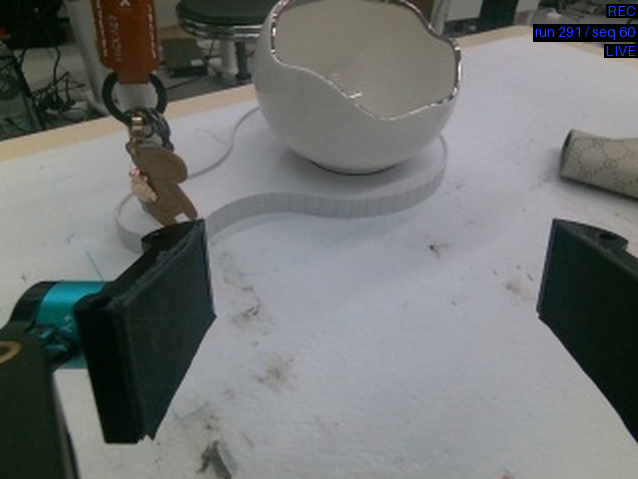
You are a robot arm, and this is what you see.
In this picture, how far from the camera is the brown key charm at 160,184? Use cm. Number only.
22.9
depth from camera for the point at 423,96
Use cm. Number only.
30.3
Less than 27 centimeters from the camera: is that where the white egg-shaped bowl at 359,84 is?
no
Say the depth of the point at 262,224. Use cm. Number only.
27.9
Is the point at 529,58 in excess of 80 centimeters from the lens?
no
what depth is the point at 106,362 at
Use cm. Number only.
6.9
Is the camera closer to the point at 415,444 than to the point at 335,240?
yes
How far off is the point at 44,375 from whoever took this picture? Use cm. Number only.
5.9
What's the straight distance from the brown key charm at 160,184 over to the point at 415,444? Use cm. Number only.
17.5
